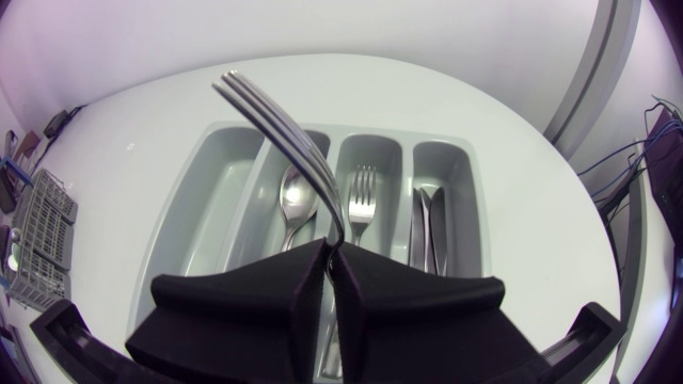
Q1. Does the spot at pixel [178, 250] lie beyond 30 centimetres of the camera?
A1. No

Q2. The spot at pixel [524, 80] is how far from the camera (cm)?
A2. The range from the camera to the spot at pixel [524, 80] is 41.6 centimetres.

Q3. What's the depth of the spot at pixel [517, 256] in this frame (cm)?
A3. The spot at pixel [517, 256] appears at a camera distance of 19.0 centimetres.

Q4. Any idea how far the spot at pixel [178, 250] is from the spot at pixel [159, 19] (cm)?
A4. A straight line from the spot at pixel [178, 250] to the spot at pixel [159, 19] would be 56.9 centimetres long.

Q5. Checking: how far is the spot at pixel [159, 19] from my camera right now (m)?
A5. Seen from the camera, the spot at pixel [159, 19] lies at a depth of 0.384 metres.

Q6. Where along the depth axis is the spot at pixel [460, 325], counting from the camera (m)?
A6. From where the picture was taken, the spot at pixel [460, 325] is about 0.044 metres away.

